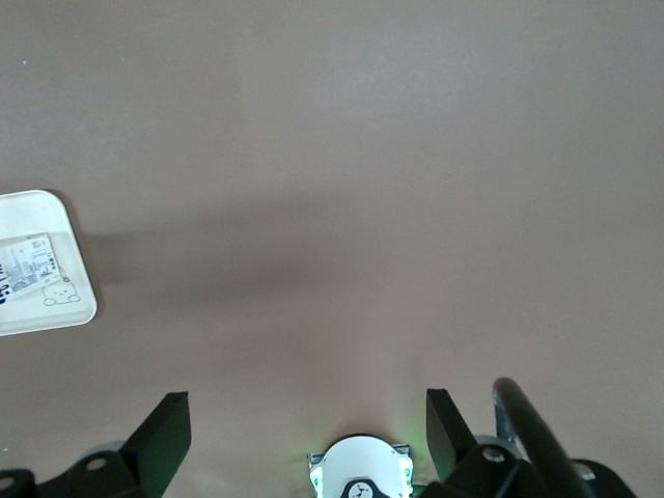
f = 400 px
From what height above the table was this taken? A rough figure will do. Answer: 23 inches
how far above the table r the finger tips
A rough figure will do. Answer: 18 inches
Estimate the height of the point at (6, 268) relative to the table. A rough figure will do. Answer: 4 inches
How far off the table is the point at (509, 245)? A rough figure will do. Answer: 0 inches
